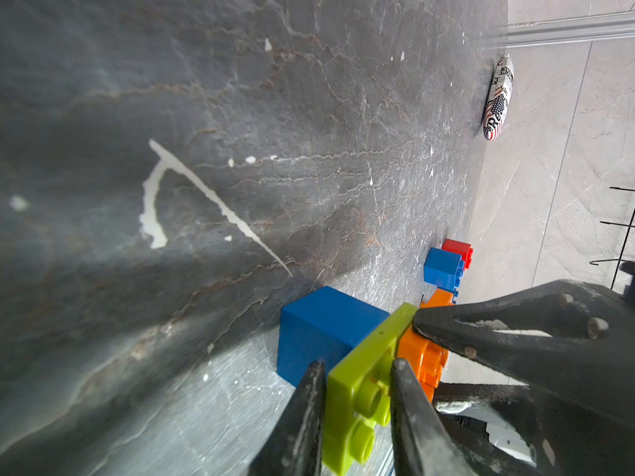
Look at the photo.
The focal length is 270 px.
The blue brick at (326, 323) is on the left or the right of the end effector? Going by the photo, left.
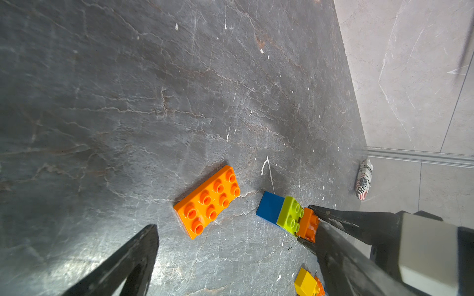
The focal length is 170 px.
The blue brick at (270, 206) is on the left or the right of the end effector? Going by the photo, right.
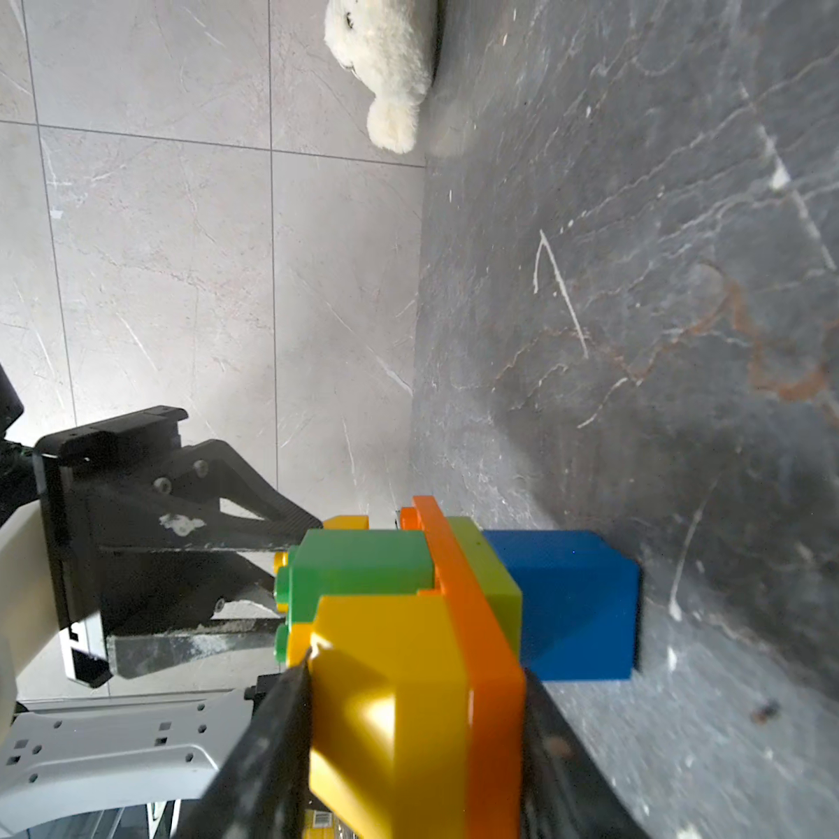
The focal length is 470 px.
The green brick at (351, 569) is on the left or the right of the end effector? Going by the photo, left.
